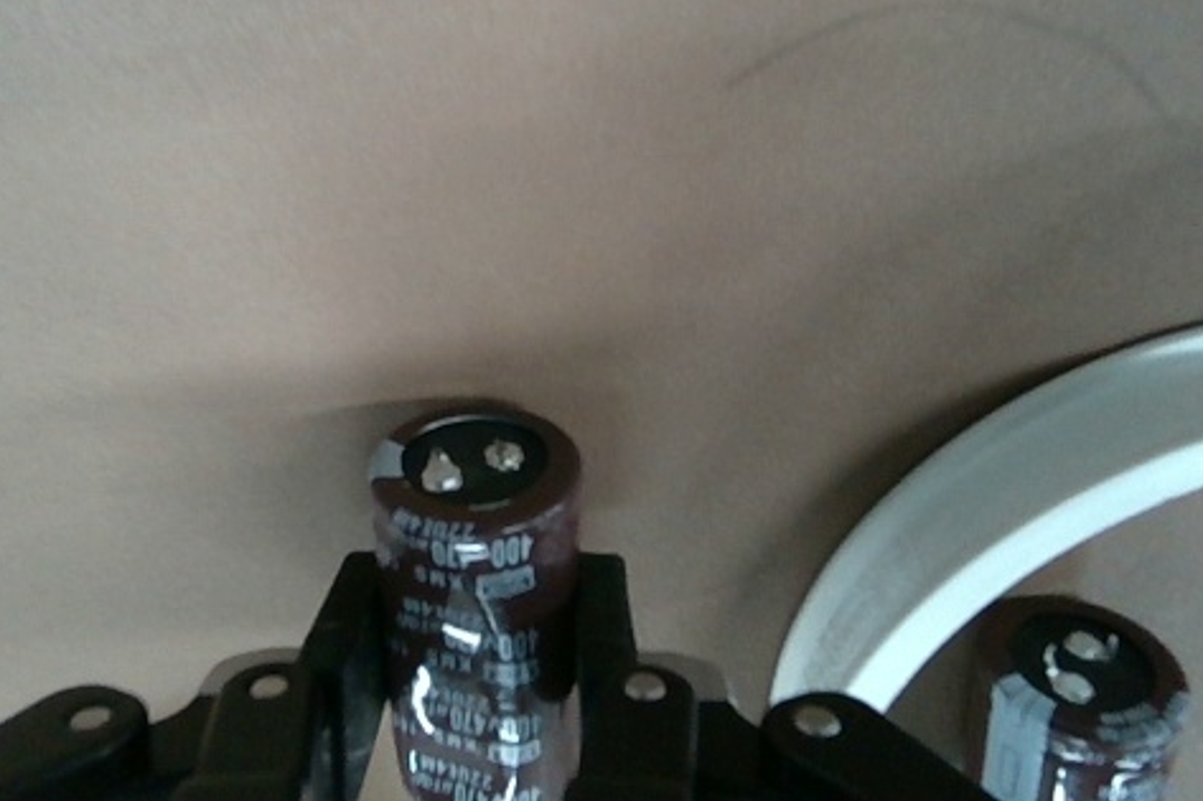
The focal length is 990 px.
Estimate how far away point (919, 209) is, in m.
0.142
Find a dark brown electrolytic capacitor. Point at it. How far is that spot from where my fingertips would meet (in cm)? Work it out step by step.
Where the fingertips would meet: pixel (480, 645), depth ~ 16.4 cm
Dark brown electrolytic capacitor: pixel (471, 634), depth ~ 13.7 cm
Forward = object depth - fingertip depth = 13.7 - 16.4 = -2.7 cm
Right of the fingertips ~ 0.1 cm
Down from the fingertips ~ -1.2 cm
Straight-line distance = sqrt(forward**2 + right**2 + down**2) = sqrt((-2.7)**2 + 0.1**2 + (-1.2)**2) = 3.0 cm
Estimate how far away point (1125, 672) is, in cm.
15.7
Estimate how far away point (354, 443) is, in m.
0.158
